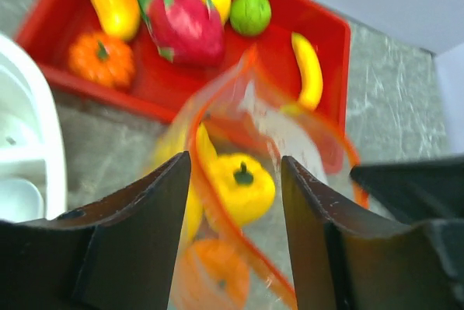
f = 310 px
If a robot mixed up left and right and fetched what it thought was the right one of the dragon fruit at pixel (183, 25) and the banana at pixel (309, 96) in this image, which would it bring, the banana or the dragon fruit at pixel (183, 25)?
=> the dragon fruit
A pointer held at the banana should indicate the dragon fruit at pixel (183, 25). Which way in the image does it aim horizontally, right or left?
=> left
